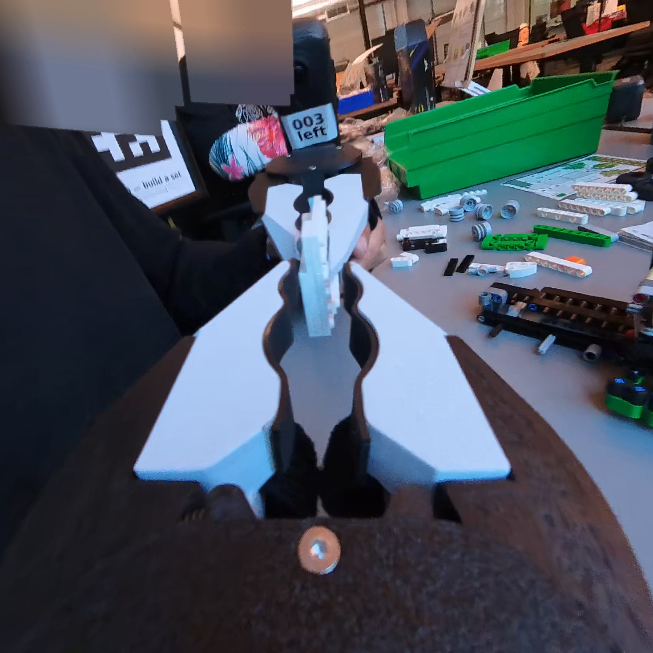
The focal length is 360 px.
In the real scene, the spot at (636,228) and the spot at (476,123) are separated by 0.27 metres, point to point.
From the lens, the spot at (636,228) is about 0.31 metres away.
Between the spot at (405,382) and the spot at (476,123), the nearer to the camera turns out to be the spot at (405,382).
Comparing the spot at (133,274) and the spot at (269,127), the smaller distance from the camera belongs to the spot at (133,274).
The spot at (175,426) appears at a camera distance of 0.07 metres.
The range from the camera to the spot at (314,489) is 0.20 metres.
